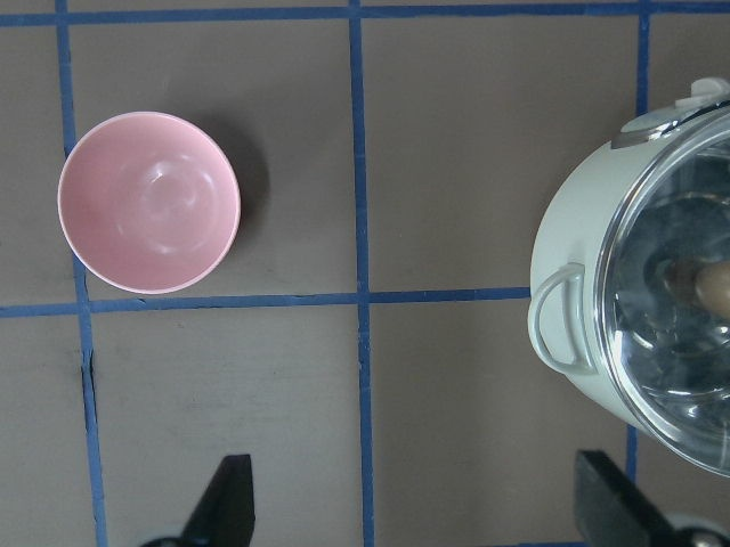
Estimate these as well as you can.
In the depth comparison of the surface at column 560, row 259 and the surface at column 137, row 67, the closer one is the surface at column 560, row 259.
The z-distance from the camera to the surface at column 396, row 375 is 47 centimeters.
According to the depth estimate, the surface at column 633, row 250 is 42 centimeters from the camera.
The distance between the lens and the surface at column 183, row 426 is 47 centimeters.
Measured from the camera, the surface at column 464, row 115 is 45 centimeters away.
